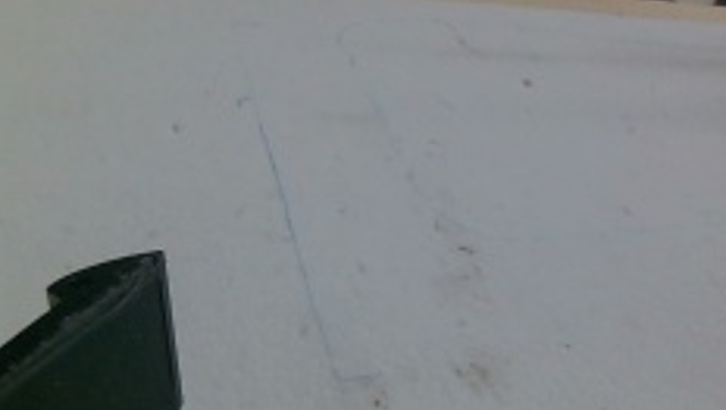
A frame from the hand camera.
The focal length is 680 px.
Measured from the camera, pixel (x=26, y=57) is 294 mm away.
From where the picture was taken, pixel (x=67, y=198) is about 235 mm away.
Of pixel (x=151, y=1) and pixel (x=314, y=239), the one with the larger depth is pixel (x=151, y=1).
